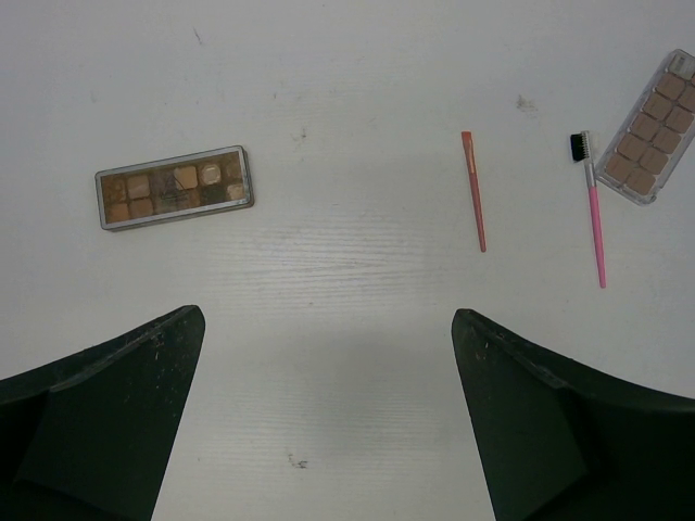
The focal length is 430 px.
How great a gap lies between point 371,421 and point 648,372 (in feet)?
0.75

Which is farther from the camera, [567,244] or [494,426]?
[567,244]

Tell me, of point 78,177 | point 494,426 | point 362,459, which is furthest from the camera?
point 78,177

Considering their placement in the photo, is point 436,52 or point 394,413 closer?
point 394,413

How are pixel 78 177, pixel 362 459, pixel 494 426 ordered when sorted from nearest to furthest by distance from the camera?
pixel 494 426 < pixel 362 459 < pixel 78 177

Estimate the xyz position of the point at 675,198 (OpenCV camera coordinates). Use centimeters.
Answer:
(27.8, -5.8, 35.1)

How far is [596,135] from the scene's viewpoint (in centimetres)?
35.7

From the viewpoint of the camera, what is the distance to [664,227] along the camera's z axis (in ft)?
1.15

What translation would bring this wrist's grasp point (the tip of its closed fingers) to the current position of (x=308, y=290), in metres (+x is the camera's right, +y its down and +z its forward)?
(-0.023, 0.002, 0.202)

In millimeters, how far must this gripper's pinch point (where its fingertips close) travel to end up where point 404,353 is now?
210

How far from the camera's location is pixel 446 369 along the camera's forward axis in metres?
0.34

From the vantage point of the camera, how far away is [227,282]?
1.159 ft

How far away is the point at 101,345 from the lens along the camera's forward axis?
10.3 cm

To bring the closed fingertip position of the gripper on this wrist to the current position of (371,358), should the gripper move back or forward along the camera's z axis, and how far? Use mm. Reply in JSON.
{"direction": "forward", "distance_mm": 196}

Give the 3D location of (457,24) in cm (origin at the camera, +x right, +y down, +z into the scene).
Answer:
(10.0, -21.3, 36.9)

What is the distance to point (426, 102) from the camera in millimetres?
363

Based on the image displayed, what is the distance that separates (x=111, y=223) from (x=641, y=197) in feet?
1.43

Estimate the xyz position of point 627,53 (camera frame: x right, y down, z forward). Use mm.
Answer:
(245, -185, 362)

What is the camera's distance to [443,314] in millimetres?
347

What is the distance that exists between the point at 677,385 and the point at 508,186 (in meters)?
0.21

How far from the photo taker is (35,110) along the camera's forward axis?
370mm

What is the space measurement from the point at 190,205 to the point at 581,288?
1.081 feet

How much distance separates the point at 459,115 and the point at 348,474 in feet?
1.02

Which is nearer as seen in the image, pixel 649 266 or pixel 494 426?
pixel 494 426

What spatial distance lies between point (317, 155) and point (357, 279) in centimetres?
11.1

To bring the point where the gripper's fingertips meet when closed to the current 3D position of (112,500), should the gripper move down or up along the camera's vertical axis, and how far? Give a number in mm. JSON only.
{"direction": "down", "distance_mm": 35}

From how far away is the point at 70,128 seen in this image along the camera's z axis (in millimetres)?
368
